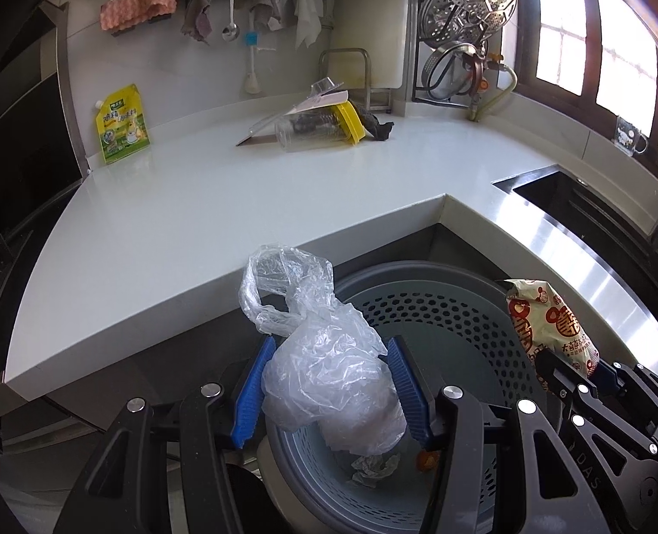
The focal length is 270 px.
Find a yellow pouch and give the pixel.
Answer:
(121, 124)

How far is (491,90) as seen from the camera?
537 millimetres

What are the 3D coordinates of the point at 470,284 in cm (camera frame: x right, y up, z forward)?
(14.9, -1.8, 24.9)

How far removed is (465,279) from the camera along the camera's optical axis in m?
0.249

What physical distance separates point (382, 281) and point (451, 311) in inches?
3.79

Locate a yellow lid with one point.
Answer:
[349,123]

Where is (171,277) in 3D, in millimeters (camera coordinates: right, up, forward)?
(-110, -7, 160)

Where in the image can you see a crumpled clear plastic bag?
(328, 373)

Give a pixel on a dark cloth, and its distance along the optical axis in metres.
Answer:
(379,126), 0.354 metres

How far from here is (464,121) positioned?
0.601 metres

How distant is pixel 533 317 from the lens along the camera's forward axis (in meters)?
0.130

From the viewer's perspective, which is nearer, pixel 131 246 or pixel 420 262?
pixel 131 246

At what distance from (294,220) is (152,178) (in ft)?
0.862

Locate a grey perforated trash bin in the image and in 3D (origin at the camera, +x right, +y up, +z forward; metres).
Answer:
(452, 313), at (0.145, -0.053, 0.281)

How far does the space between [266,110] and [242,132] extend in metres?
0.238

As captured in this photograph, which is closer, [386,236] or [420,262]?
[386,236]

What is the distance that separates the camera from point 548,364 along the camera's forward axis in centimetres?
11.2

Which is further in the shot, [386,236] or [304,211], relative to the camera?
[386,236]

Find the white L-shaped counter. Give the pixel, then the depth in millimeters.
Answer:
(194, 210), 225 millimeters

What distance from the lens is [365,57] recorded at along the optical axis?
440mm

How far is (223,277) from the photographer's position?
6.45 inches

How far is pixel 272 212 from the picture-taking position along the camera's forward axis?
215 mm

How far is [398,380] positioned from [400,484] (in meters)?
0.335
